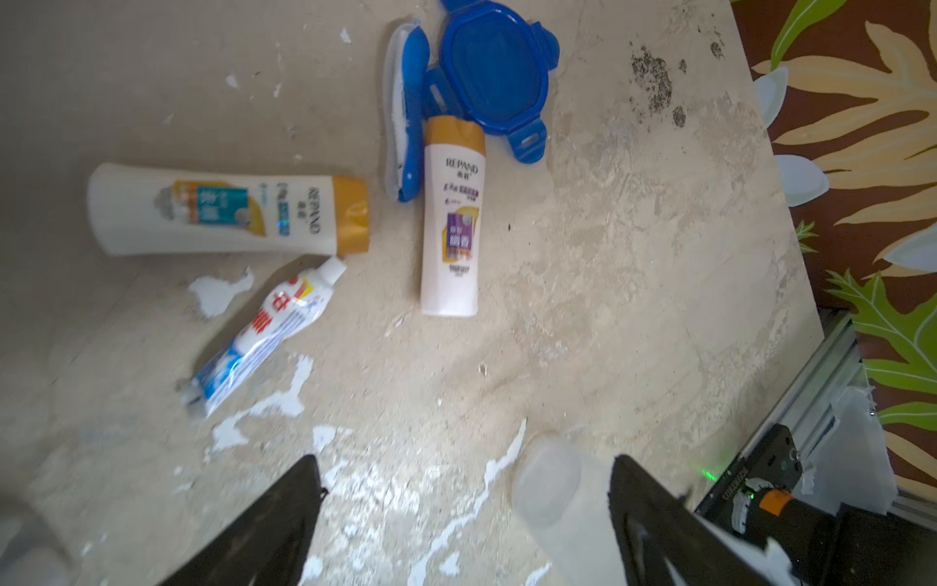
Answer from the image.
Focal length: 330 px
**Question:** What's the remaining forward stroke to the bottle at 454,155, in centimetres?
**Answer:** 16 cm

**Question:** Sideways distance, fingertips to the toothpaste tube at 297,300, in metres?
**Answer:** left by 0.09 m

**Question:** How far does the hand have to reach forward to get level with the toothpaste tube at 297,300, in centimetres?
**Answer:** 10 cm

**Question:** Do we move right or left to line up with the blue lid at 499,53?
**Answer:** right

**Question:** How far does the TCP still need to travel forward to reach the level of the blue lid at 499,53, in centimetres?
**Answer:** 23 cm

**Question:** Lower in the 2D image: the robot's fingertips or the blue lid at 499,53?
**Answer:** the robot's fingertips

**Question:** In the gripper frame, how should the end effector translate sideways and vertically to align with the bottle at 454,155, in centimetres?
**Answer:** left by 1 cm, up by 7 cm

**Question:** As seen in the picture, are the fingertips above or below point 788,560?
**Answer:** above

